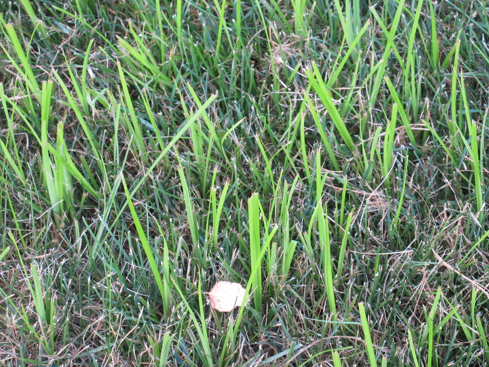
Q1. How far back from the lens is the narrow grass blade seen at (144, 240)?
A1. It's about 635 mm away.

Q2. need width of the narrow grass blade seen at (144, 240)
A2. Best guess: 6 mm.

